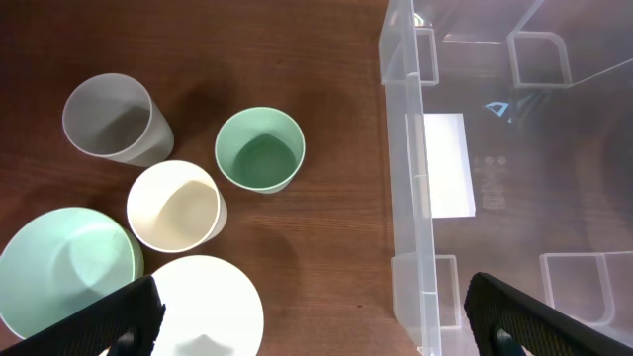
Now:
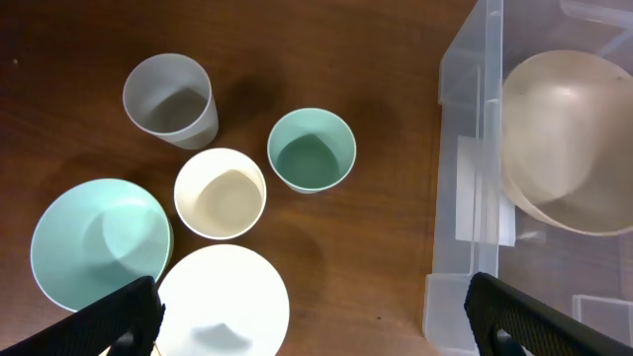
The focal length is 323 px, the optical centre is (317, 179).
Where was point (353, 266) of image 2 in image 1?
[327, 258]
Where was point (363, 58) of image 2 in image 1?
[311, 50]
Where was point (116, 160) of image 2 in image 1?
[75, 188]
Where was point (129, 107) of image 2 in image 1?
[71, 134]
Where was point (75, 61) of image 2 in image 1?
[20, 95]
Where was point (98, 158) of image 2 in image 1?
[57, 189]
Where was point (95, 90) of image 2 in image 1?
[45, 121]
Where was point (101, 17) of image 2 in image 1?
[40, 46]
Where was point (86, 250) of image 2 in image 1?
[56, 282]
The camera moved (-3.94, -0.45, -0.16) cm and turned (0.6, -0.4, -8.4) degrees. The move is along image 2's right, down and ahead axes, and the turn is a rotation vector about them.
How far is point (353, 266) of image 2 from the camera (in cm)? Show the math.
In image 1: (327, 258)
Lens distortion: small
Without the rotation = (327, 258) rotated by (-0.6, 0.4, 8.4) degrees = (317, 262)
Shift in x = 317 − 353 = -36 px
Pixels from centre = 317 − 317 = 0 px
Depth = (focal length × move right − pixels from centre × move ahead) / shift = (323 × (-3.94) − 0 × (-0.16)) / (-36) = (-1272.62 − 0) / (-36) = -1272.62 / (-36) = 35.4 cm
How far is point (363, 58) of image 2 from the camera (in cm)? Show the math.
In image 1: (311, 50)
Lens distortion: small
Without the rotation = (311, 50) rotated by (-0.6, 0.4, 8.4) degrees = (332, 55)
Shift in x = 332 − 363 = -31 px
Pixels from centre = 332 − 317 = 15 px
Depth = (focal length × move right − pixels from centre × move ahead) / shift = (323 × (-3.94) − 15 × (-0.16)) / (-31) = (-1272.62 − (-2.4)) / (-31) = -1270.22 / (-31) = 41.0 cm
